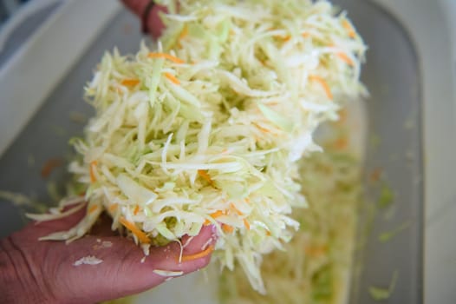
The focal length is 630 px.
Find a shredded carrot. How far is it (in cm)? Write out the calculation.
Pixel: (166, 57)
Opposite edges: (149, 54), (184, 62)
Apparent size = √((184 − 149)² + (62 − 54)²) = 36 px
Actual size ≈ 2.4 cm
Depth = focal length × actual size / apparent size = 630 × 2.4 / 36 = 42.0 cm
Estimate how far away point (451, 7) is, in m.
0.560
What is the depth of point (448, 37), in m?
0.556
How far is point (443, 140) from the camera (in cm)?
53.1
